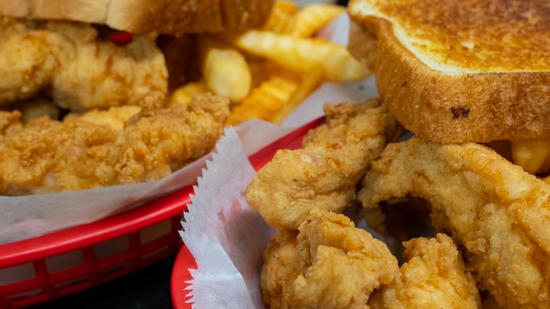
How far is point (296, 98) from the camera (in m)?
0.416
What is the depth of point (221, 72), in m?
0.411
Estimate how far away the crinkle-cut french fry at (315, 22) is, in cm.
45.8
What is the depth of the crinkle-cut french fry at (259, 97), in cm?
40.8
